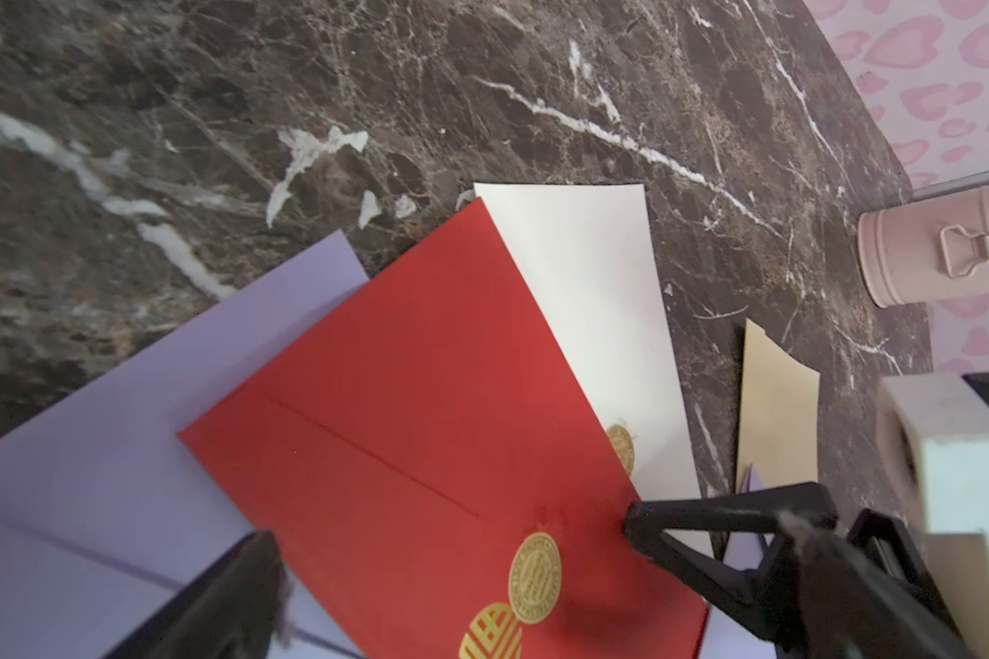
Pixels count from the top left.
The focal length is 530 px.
**From the camera's angle, does the gold seal @ (539, 563) head right if it's pushed at the lilac envelope @ (84, 504)?**
No.

**To move the lilac envelope @ (84, 504) farther from the middle of the picture, which way would it have to go, left or right?**
Left.

**Suppose something hits the red envelope @ (413, 442) on the side opposite the yellow seal @ (617, 432). Does the red envelope @ (413, 442) move left or right in the image?**
Right.

**Would it be accurate to say the lilac envelope @ (84, 504) is farther from the camera than the red envelope @ (413, 442)?**
No.

**A pointer held at the yellow seal @ (617, 432) should indicate the red envelope @ (413, 442). Which way in the image does it aim horizontally, left or right?**
Left.

